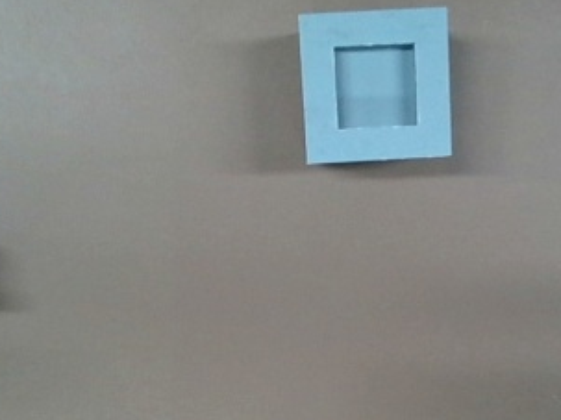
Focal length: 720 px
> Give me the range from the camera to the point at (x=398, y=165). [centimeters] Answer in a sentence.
The z-distance from the camera to the point at (x=398, y=165) is 52.0 centimeters.
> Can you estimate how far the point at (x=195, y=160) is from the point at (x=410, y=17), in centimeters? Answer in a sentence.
The Euclidean distance from the point at (x=410, y=17) to the point at (x=195, y=160) measures 18.6 centimeters.
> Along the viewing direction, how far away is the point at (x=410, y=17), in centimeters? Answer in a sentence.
From where the picture was taken, the point at (x=410, y=17) is about 43.3 centimeters away.
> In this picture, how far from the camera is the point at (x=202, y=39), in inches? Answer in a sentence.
The z-distance from the camera to the point at (x=202, y=39) is 20.3 inches.
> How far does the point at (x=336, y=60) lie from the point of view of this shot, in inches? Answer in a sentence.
The camera is separated from the point at (x=336, y=60) by 17.4 inches.
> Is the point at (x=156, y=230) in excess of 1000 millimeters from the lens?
No
